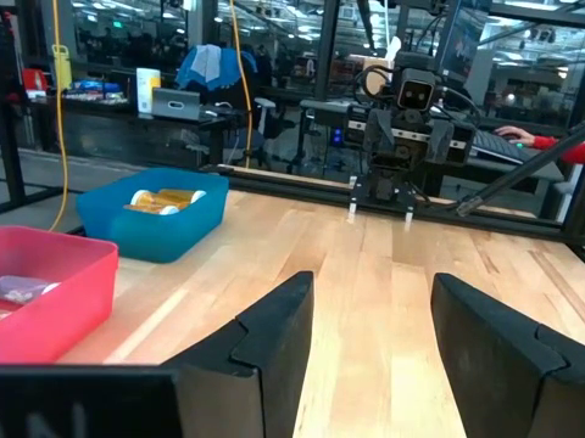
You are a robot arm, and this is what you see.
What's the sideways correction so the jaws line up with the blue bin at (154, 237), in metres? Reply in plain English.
Relative to the jaws, the side-to-side position of the blue bin at (154, 237) is 0.235 m left.
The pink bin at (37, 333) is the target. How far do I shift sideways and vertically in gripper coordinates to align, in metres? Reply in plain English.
To center the pink bin at (37, 333) on the tool axis, the gripper moves 0.231 m left and 0.117 m down.
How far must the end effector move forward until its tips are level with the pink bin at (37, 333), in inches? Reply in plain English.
For the fingertips to be even with the pink bin at (37, 333), the arm must advance 5.6 in.
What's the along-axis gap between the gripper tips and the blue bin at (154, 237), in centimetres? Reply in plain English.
The forward distance from the fingertips along the gripper's axis to the blue bin at (154, 237) is 34.3 cm.
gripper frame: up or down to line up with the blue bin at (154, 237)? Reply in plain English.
In gripper coordinates, the vertical direction toward the blue bin at (154, 237) is down.
